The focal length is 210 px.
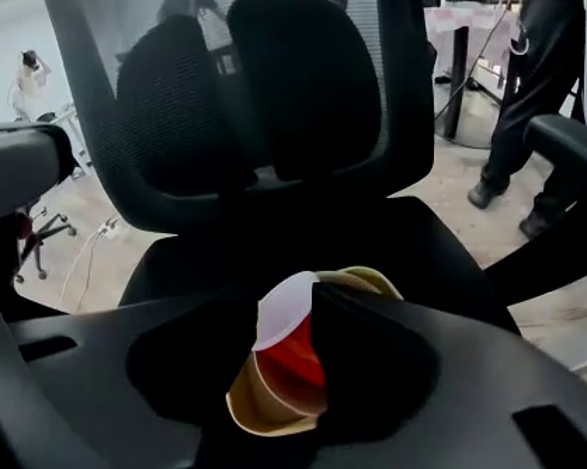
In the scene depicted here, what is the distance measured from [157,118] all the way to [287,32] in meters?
0.178

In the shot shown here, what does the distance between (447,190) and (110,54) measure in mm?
1200

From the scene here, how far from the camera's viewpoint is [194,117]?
0.669 feet

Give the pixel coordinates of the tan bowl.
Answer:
(253,403)

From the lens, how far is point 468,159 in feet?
3.162

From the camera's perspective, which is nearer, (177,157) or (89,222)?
(177,157)

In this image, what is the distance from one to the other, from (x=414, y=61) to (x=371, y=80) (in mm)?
59

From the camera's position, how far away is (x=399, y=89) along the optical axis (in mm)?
199

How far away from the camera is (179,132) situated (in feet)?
0.700

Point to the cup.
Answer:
(292, 353)

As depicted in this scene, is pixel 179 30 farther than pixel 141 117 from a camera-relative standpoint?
No

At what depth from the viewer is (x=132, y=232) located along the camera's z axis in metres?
1.129

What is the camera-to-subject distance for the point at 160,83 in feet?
0.568

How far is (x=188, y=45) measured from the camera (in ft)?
0.498

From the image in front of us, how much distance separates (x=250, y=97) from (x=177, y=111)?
88mm

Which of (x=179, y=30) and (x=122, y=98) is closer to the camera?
(x=179, y=30)

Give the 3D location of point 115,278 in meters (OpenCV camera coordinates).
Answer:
(-0.907, 0.274, 0.923)

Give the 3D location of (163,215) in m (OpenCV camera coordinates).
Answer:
(-0.204, -0.023, 0.302)

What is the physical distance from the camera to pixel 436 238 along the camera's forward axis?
0.255 m
